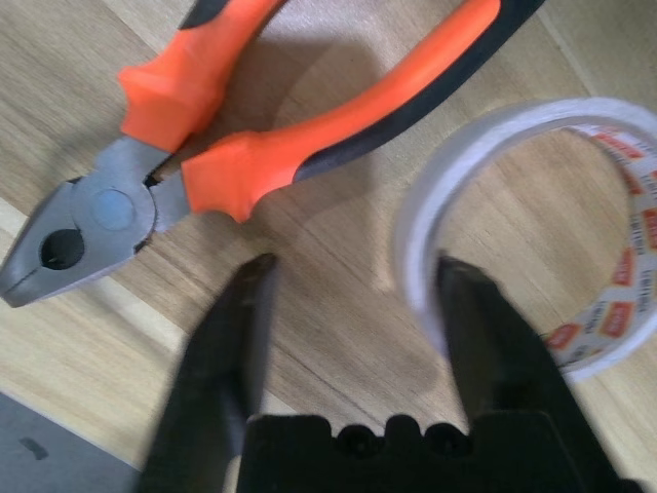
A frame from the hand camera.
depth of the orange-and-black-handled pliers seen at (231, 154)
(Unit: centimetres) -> ~9.7 centimetres
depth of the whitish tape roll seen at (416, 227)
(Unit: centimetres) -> ~11.4 centimetres
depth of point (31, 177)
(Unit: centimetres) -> ~10.7 centimetres
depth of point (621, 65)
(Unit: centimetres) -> ~11.5 centimetres
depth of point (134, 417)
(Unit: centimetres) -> ~13.1 centimetres
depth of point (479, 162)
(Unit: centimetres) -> ~10.7 centimetres
